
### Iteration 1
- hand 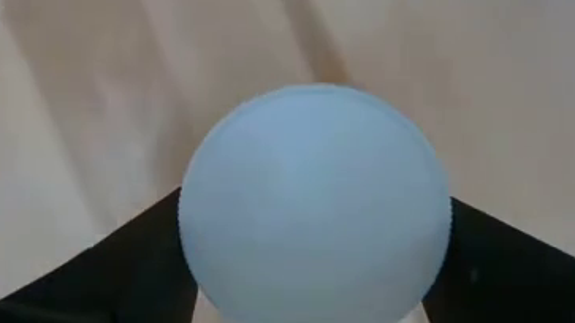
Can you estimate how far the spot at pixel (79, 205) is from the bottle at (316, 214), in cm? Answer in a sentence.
Measured in 3D, the distance from the bottle at (316, 214) to the spot at pixel (79, 205) is 12.0 cm.

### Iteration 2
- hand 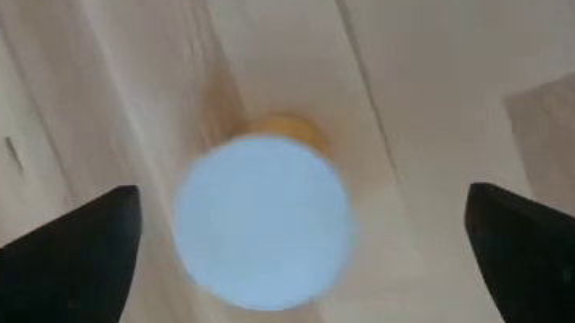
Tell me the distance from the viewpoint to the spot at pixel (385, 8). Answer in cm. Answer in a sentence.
From the lens, the spot at pixel (385, 8) is about 17.8 cm away.
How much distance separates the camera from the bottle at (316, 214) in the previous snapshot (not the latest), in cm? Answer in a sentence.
Along the camera's viewing axis, the bottle at (316, 214) in the previous snapshot (not the latest) is 8.8 cm out.
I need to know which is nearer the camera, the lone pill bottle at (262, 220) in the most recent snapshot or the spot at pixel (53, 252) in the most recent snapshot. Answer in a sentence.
Of the lone pill bottle at (262, 220) in the most recent snapshot and the spot at pixel (53, 252) in the most recent snapshot, the shallower in depth is the spot at pixel (53, 252) in the most recent snapshot.

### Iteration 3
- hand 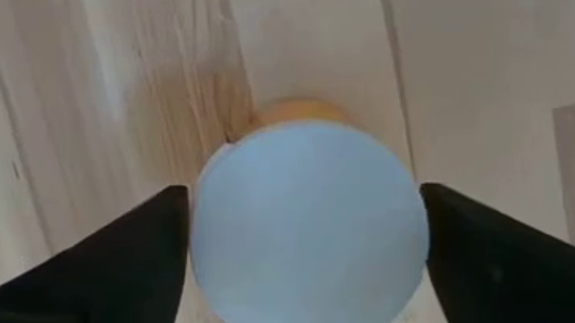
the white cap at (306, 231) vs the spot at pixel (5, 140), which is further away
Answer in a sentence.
Depth comparison of the white cap at (306, 231) and the spot at pixel (5, 140): the farther is the spot at pixel (5, 140).
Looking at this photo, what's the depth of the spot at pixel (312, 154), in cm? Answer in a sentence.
Along the camera's viewing axis, the spot at pixel (312, 154) is 10.0 cm out.

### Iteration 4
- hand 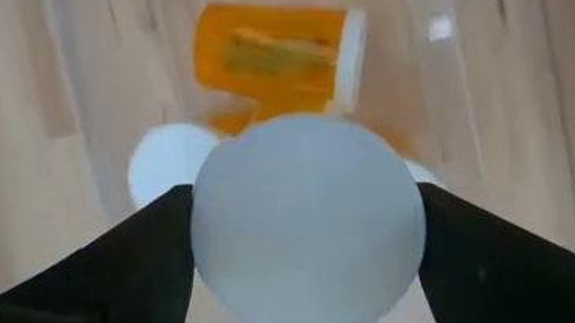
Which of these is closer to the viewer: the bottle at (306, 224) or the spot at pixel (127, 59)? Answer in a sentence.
Of the bottle at (306, 224) and the spot at pixel (127, 59), nearest the camera position is the bottle at (306, 224).
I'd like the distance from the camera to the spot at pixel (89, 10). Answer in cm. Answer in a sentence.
From the lens, the spot at pixel (89, 10) is about 25.2 cm away.
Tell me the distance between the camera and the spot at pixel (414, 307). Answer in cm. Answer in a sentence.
The range from the camera to the spot at pixel (414, 307) is 26.1 cm.
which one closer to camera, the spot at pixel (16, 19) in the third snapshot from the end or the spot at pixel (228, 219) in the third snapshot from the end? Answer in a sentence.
Measured from the camera, the closer of the spot at pixel (16, 19) in the third snapshot from the end and the spot at pixel (228, 219) in the third snapshot from the end is the spot at pixel (228, 219) in the third snapshot from the end.

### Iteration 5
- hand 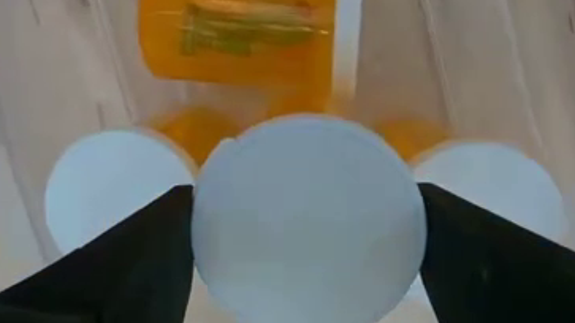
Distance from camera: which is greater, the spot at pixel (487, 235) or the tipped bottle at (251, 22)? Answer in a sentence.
Comparing how far the spot at pixel (487, 235) and the tipped bottle at (251, 22) are from the camera, the farther is the tipped bottle at (251, 22).

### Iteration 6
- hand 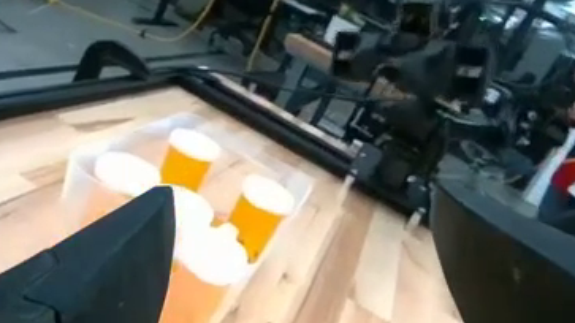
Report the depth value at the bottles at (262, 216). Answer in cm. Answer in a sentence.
The distance between the lens and the bottles at (262, 216) is 41.6 cm.
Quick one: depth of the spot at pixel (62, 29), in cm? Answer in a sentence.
The estimated depth of the spot at pixel (62, 29) from the camera is 352.1 cm.
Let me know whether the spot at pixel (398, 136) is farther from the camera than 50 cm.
Yes.
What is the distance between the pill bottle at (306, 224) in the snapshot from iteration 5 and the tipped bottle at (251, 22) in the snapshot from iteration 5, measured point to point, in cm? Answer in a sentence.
The estimated distance from the tipped bottle at (251, 22) in the snapshot from iteration 5 to the pill bottle at (306, 224) in the snapshot from iteration 5 is 7.5 cm.
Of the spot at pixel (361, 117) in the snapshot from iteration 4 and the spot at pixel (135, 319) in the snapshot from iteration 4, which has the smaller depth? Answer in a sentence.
Between the spot at pixel (361, 117) in the snapshot from iteration 4 and the spot at pixel (135, 319) in the snapshot from iteration 4, the one more in the foreground is the spot at pixel (135, 319) in the snapshot from iteration 4.
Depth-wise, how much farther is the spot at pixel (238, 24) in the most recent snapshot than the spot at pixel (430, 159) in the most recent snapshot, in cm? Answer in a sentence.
Taking the spot at pixel (430, 159) in the most recent snapshot as the reference, the spot at pixel (238, 24) in the most recent snapshot is farther away by 366.0 cm.
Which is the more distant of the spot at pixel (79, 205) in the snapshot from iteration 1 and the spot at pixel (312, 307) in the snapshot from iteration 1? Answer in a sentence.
Of the spot at pixel (79, 205) in the snapshot from iteration 1 and the spot at pixel (312, 307) in the snapshot from iteration 1, the one sitting further away is the spot at pixel (79, 205) in the snapshot from iteration 1.
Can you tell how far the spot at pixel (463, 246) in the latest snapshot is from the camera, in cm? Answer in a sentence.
The camera is separated from the spot at pixel (463, 246) in the latest snapshot by 9.7 cm.
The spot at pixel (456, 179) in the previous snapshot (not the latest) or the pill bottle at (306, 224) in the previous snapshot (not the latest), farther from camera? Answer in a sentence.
Of the two, the spot at pixel (456, 179) in the previous snapshot (not the latest) and the pill bottle at (306, 224) in the previous snapshot (not the latest), the farther is the spot at pixel (456, 179) in the previous snapshot (not the latest).
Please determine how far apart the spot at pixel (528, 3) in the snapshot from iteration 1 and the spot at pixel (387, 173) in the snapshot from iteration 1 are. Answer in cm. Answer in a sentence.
The estimated distance from the spot at pixel (387, 173) in the snapshot from iteration 1 to the spot at pixel (528, 3) in the snapshot from iteration 1 is 11.5 cm.
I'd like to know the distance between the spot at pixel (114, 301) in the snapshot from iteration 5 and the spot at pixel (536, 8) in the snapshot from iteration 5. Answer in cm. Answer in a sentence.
Measured in 3D, the distance from the spot at pixel (114, 301) in the snapshot from iteration 5 to the spot at pixel (536, 8) in the snapshot from iteration 5 is 17.6 cm.
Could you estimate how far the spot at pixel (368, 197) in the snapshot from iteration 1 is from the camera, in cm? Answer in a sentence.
The spot at pixel (368, 197) in the snapshot from iteration 1 is at a depth of 8.8 cm.
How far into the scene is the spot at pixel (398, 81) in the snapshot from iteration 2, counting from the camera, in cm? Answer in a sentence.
Relative to the camera, the spot at pixel (398, 81) in the snapshot from iteration 2 sits at a depth of 18.3 cm.
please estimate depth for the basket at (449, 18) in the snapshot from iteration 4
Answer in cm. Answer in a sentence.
Measured from the camera, the basket at (449, 18) in the snapshot from iteration 4 is 22.8 cm away.
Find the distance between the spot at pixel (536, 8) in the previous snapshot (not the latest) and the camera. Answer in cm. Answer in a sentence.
The spot at pixel (536, 8) in the previous snapshot (not the latest) appears at a camera distance of 18.2 cm.
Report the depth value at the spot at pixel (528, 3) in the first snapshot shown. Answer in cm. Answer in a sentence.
Relative to the camera, the spot at pixel (528, 3) in the first snapshot shown sits at a depth of 16.8 cm.
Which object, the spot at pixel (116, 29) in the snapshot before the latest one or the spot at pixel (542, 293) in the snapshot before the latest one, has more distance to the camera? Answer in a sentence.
For the spot at pixel (116, 29) in the snapshot before the latest one versus the spot at pixel (542, 293) in the snapshot before the latest one, the deeper object is the spot at pixel (116, 29) in the snapshot before the latest one.
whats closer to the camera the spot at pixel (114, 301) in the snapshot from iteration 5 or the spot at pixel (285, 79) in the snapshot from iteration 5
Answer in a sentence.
When the spot at pixel (114, 301) in the snapshot from iteration 5 and the spot at pixel (285, 79) in the snapshot from iteration 5 are compared by distance to the camera, the closer is the spot at pixel (114, 301) in the snapshot from iteration 5.
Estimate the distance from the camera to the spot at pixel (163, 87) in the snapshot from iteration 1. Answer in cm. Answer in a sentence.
The spot at pixel (163, 87) in the snapshot from iteration 1 has a depth from the camera of 17.3 cm.
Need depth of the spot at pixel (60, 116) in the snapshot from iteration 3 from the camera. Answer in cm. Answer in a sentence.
The range from the camera to the spot at pixel (60, 116) in the snapshot from iteration 3 is 15.8 cm.
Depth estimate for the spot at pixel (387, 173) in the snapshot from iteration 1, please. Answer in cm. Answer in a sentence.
The depth of the spot at pixel (387, 173) in the snapshot from iteration 1 is 8.7 cm.
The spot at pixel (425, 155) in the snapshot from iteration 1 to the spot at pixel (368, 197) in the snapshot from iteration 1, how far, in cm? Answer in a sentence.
The real-world distance between the spot at pixel (425, 155) in the snapshot from iteration 1 and the spot at pixel (368, 197) in the snapshot from iteration 1 is approximately 1.2 cm.
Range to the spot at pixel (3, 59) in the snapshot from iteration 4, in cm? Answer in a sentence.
The camera is separated from the spot at pixel (3, 59) in the snapshot from iteration 4 by 26.5 cm.
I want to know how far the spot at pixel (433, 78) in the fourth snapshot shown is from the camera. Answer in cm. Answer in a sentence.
The camera sees the spot at pixel (433, 78) in the fourth snapshot shown at a depth of 23.5 cm.
